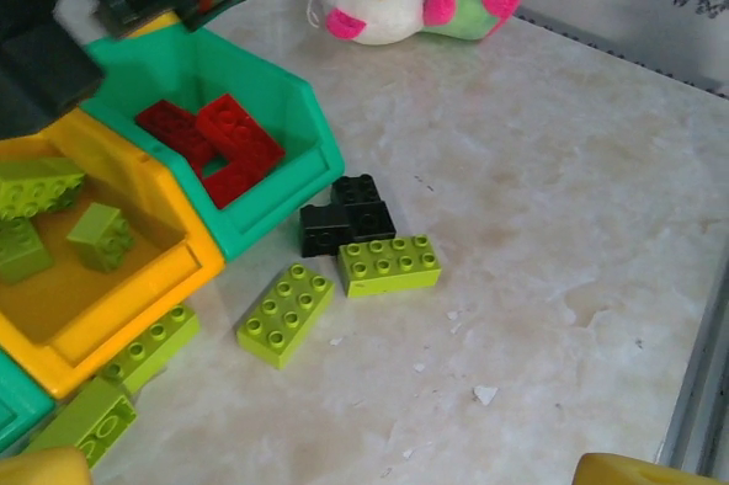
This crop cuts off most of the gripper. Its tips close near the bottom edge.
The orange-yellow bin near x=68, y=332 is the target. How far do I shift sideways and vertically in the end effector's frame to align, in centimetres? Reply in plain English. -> The gripper should go 13.5 cm to the left and 5.2 cm down.
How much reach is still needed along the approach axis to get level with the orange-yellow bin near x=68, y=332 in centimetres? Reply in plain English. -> Still 14.4 cm.
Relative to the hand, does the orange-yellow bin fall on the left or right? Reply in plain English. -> Easy: left.
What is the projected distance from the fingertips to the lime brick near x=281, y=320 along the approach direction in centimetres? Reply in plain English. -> 18.9 cm ahead.
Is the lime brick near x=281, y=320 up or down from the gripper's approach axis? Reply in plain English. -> In gripper coordinates, pointing straight at the lime brick near x=281, y=320 requires the gripper to move down.
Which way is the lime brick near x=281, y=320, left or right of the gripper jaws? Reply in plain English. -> Hmm, left.
